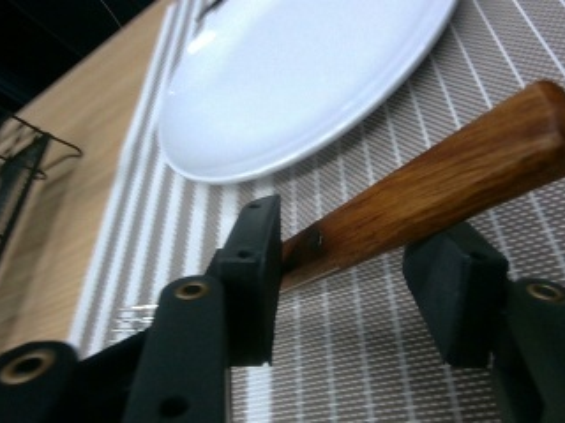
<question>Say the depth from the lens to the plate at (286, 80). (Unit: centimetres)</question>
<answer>It's 22.2 centimetres away.</answer>
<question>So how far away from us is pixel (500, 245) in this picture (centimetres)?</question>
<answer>That's 11.4 centimetres.</answer>
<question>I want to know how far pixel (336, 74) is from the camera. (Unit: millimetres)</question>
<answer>Around 197 millimetres.</answer>
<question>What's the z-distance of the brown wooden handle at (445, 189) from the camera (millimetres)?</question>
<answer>Its depth is about 66 millimetres.</answer>
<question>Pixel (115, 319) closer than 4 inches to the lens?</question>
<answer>no</answer>
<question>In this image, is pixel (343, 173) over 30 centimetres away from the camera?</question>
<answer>no</answer>
